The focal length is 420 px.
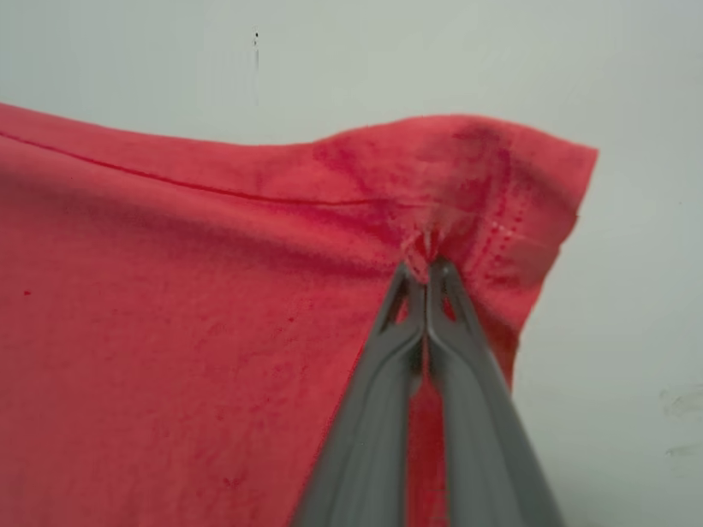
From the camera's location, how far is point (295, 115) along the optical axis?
56.9 centimetres

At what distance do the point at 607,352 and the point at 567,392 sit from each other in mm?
89

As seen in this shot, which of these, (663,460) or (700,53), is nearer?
(700,53)

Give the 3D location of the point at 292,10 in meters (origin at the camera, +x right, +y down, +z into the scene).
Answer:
(-0.073, -0.313, 0.521)

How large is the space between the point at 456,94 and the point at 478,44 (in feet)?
0.20

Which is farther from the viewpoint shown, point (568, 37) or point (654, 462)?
point (654, 462)

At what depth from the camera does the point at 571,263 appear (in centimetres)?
51.6

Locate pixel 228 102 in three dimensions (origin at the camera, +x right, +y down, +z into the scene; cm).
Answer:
(-16.5, -22.0, 59.5)

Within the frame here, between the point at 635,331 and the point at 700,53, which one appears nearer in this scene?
the point at 700,53

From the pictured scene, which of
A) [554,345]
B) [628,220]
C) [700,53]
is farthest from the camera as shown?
[554,345]

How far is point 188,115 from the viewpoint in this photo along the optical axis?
0.62m

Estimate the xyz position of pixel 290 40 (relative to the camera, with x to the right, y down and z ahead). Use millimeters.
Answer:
(-76, -282, 535)

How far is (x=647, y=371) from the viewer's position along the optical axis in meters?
0.54

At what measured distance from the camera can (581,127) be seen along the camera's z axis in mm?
453

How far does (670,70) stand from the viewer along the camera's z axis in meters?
0.40

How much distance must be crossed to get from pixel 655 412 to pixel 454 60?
22.45 inches

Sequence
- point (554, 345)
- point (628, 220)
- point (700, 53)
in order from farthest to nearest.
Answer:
point (554, 345), point (628, 220), point (700, 53)

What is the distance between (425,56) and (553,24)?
0.15m

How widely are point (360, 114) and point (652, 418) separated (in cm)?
60.3

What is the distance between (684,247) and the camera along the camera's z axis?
1.512ft

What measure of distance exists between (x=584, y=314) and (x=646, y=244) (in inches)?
4.87

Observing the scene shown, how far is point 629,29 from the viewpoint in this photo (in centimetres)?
40.2

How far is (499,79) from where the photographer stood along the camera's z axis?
18.37 inches
